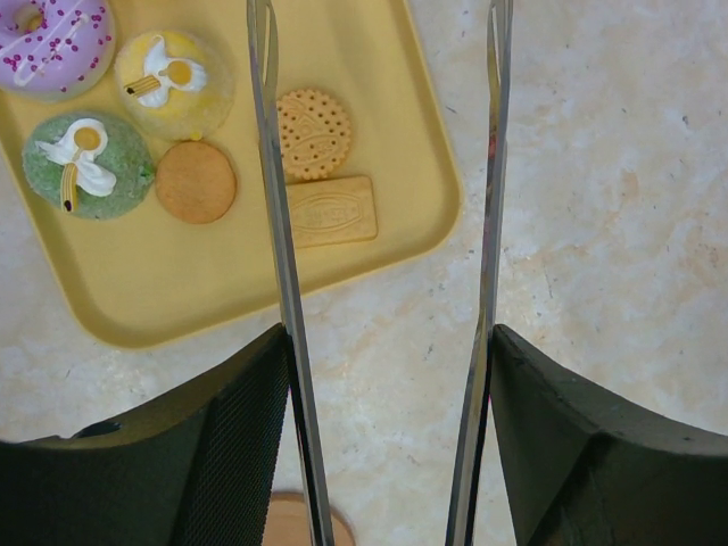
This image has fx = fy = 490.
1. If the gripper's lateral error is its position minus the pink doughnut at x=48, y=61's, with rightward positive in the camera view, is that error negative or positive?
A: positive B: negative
A
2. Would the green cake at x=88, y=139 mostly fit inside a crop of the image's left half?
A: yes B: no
A
